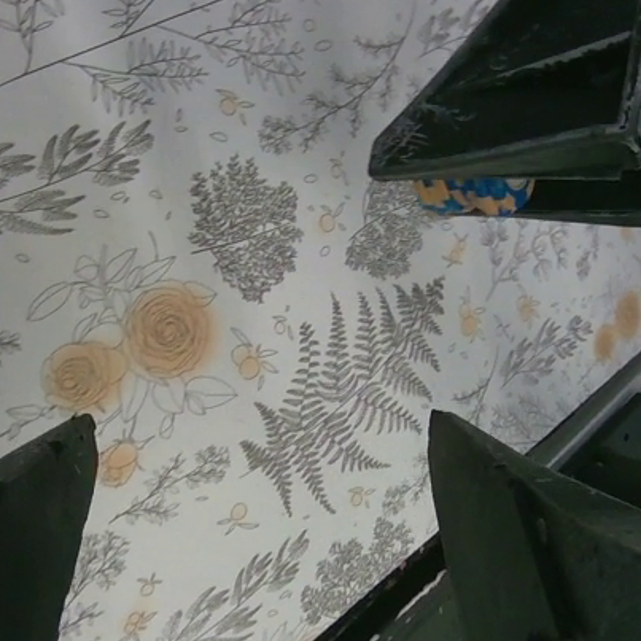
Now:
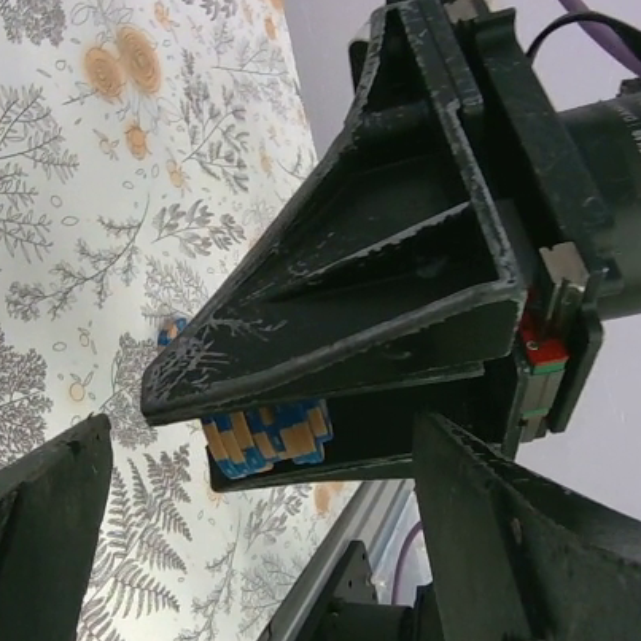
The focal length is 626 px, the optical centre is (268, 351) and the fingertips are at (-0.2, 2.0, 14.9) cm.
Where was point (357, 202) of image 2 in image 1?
out of view
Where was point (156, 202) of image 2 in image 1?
[424, 10]
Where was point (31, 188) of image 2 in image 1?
[283, 15]
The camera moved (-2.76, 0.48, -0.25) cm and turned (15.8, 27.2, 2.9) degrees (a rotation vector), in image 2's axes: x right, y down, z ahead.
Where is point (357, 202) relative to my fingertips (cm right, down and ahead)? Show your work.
Same point in image 1: out of view, so can't triangulate
Depth by eye: about 15.0 cm
Right of the camera = (x - centre x) * depth / focal length = (357 - 268) * 15.0 / 626 = 2.1 cm
Down from the camera = (y - centre y) * depth / focal length = (202 - 351) * 15.0 / 626 = -3.6 cm
From the fingertips = (right, down, depth) - fingertips = (2.1, -3.6, 15.0) - (-0.2, 2.0, 14.9) = (2.3, -5.6, 0.1) cm
Between the fingers? no
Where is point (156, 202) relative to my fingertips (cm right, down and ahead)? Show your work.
Same point in image 1: (424, 10)
Lens distortion: small
With the camera's turn undone = (424, 10) rotated by (-15.8, -27.2, -2.9) degrees = (107, 211)
Parallax in x = 107 - 156 = -49 px
Pixels from centre = 107 - 268 = -161 px
Depth = (focal length * move right - pixels from centre * move ahead) / parallax = (626 * (-2.76) - (-161) * (-0.25)) / (-49) = (-1727.76 - 40.25) / (-49) = -1768.01 / (-49) = 36.1 cm
Right of the camera = (x - centre x) * depth / focal length = (156 - 268) * 36.1 / 626 = -6.5 cm
Down from the camera = (y - centre y) * depth / focal length = (202 - 351) * 36.1 / 626 = -8.6 cm
From the fingertips = (right, down, depth) - fingertips = (-6.5, -8.6, 36.1) - (-0.2, 2.0, 14.9) = (-6.3, -10.6, 21.2) cm
Between the fingers? no
